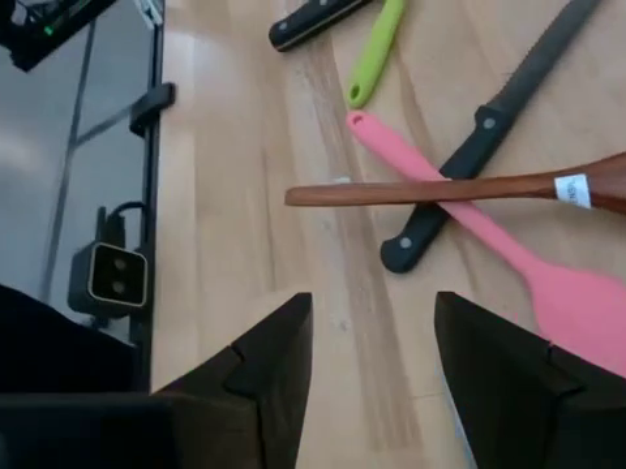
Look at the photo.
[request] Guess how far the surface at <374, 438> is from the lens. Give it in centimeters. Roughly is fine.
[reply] 21 cm.
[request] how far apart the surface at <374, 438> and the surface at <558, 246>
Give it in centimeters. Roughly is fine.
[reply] 13 cm.
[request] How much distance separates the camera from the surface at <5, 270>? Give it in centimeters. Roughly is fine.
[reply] 230 cm.
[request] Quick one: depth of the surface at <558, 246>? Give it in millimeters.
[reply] 196 mm.
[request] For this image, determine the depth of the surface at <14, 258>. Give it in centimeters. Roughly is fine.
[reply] 229 cm.
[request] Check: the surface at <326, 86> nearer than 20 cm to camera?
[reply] No.
